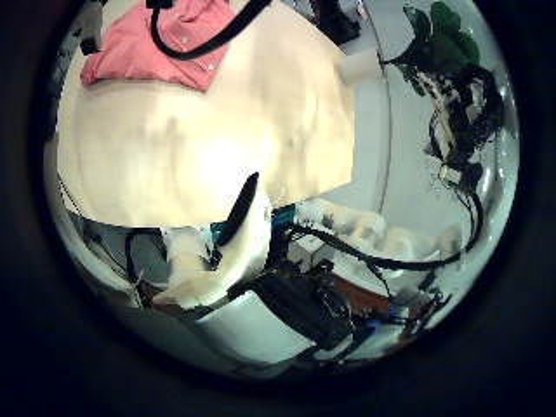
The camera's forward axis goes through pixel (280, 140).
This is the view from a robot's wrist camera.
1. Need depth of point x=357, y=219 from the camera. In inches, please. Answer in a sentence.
The depth is 12.8 in.
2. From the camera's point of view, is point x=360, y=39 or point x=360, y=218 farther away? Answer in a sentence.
That would be point x=360, y=39.
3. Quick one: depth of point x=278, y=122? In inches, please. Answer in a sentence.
I'd estimate 14.8 in.
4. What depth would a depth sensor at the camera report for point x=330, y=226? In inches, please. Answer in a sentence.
The depth is 14.8 in.
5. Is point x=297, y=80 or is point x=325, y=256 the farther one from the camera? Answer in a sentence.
Point x=325, y=256 lies farther out.
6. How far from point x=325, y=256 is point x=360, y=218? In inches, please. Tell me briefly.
~45.6 in
